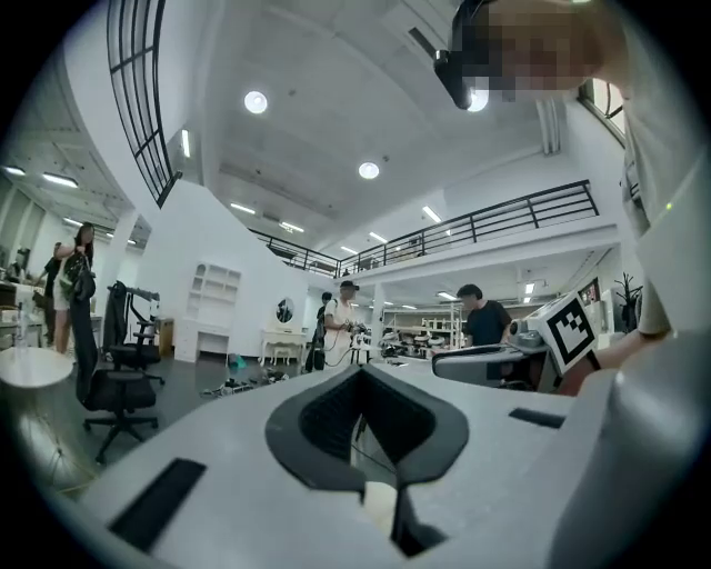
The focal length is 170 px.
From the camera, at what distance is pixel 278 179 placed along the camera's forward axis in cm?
551.6

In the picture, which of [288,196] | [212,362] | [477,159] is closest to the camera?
[212,362]

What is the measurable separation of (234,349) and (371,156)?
6263 millimetres

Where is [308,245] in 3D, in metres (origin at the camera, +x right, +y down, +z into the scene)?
(-2.917, -2.320, 9.874)

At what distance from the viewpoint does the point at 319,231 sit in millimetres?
8859

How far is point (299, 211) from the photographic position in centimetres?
732.7

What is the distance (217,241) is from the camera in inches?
117.78

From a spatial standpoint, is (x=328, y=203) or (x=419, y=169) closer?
(x=419, y=169)

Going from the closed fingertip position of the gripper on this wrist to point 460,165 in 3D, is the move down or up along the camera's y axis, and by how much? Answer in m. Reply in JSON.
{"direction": "up", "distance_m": 3.320}

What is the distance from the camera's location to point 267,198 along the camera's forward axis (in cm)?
646.7

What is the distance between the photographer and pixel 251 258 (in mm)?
3525

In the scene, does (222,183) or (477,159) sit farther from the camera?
(222,183)

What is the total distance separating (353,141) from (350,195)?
7.157 feet

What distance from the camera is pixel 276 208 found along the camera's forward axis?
709.8 cm

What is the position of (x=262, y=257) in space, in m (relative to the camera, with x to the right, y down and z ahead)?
(-2.254, -0.625, 3.730)

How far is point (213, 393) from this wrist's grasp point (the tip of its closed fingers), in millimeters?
2674

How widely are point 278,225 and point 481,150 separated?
9046 mm

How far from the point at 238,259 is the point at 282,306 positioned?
1523 mm

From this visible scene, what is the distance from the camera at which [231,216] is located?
3.232m

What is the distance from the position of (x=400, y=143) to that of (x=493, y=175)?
2.592 metres

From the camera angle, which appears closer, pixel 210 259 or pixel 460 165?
pixel 210 259

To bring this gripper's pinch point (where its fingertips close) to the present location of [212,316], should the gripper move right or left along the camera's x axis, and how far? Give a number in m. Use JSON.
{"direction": "left", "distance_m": 2.967}

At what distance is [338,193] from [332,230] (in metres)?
2.740

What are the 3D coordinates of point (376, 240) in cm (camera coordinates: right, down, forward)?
(104.8, -227.0, 876.3)

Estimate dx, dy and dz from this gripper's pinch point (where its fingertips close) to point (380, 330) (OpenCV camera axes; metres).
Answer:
(0.662, 1.267, 4.438)

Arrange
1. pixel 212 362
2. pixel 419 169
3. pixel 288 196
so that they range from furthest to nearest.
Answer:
1. pixel 288 196
2. pixel 419 169
3. pixel 212 362

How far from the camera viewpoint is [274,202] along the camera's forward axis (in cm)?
675.2
